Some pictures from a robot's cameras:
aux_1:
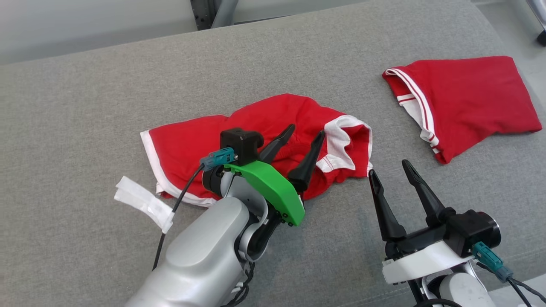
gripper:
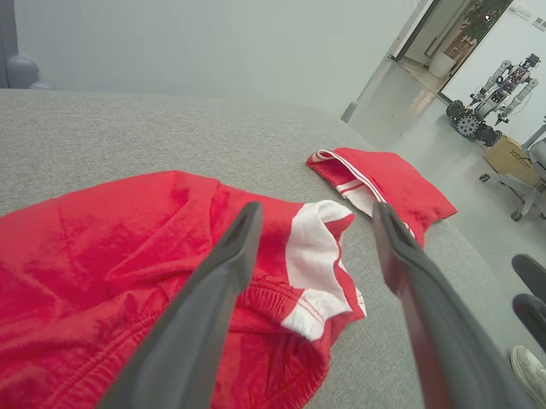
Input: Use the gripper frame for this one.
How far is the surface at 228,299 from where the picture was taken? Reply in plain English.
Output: The depth at the surface at 228,299 is 7.9 cm.
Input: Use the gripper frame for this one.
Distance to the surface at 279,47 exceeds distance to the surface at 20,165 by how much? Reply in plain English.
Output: Measured from the camera, the surface at 279,47 sits behind the surface at 20,165 by 52.1 cm.
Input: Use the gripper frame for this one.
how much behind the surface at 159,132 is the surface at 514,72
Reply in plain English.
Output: With the surface at 159,132 set to zero depth, the surface at 514,72 sits at 223.2 cm.
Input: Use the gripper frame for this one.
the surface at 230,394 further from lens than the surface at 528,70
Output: no
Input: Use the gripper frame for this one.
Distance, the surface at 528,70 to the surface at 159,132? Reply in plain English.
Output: The estimated distance from the surface at 159,132 to the surface at 528,70 is 376.5 cm.
